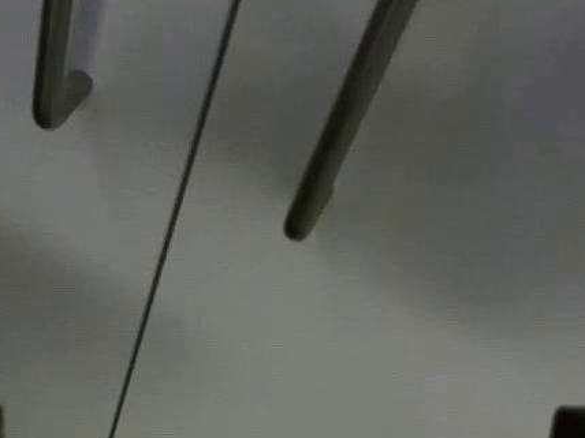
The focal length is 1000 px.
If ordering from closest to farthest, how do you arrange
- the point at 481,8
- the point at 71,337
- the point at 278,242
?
the point at 481,8 < the point at 278,242 < the point at 71,337

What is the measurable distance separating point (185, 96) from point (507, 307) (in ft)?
0.379

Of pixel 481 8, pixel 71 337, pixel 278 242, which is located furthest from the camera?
pixel 71 337

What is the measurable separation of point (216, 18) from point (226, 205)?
66 mm

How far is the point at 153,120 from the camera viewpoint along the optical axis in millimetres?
314

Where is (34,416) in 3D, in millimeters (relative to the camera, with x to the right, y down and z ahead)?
(-119, 92, 450)

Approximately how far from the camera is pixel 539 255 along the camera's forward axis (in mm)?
303

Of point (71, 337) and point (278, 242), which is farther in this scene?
point (71, 337)

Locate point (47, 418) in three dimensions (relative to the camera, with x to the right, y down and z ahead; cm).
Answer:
(-11.2, 9.2, 44.6)

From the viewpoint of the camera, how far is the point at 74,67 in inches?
12.21

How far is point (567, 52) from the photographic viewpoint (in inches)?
10.31

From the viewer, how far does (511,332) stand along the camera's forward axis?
1.066ft

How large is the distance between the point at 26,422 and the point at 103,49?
8.73 inches

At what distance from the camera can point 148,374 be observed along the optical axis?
39.9 cm

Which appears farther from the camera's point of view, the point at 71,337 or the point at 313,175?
the point at 71,337

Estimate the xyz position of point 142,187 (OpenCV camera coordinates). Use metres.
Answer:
(-0.050, -0.011, 0.333)

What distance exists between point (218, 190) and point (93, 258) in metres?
0.067

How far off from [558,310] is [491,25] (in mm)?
94

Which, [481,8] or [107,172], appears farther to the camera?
[107,172]

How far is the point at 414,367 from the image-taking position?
1.142ft

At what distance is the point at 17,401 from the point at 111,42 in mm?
213

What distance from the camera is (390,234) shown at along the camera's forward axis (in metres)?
0.314

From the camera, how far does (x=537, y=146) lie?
28.1 cm
